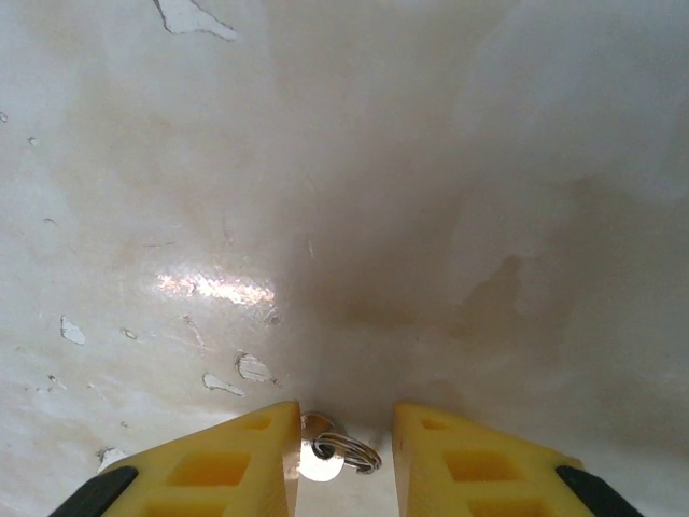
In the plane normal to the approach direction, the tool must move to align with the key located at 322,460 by 0.6 cm left and 1.3 cm down.
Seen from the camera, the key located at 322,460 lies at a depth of 9.9 cm.
